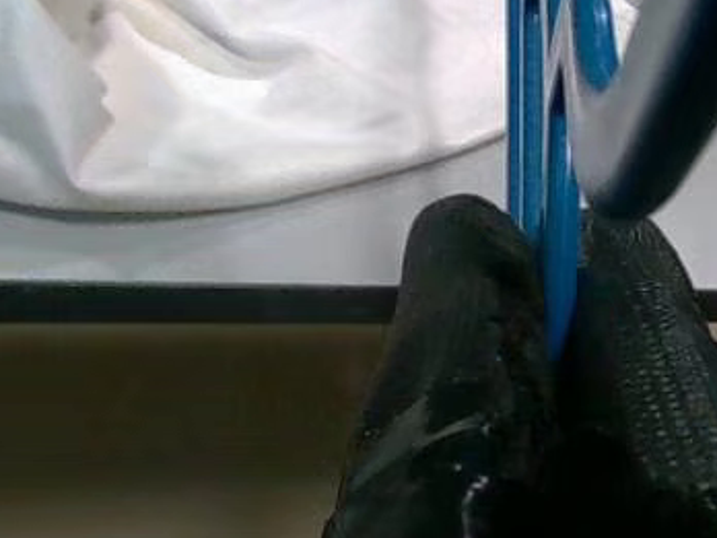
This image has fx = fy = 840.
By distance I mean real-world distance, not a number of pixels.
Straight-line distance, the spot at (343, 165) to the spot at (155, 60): 6.4 centimetres.
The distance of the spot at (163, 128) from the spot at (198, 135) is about 1.0 centimetres.
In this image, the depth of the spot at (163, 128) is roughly 24.5 centimetres.
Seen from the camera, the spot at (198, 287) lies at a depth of 23.9 centimetres.
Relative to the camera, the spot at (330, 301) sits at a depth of 24.8 centimetres.
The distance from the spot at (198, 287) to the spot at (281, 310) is 2.4 centimetres.
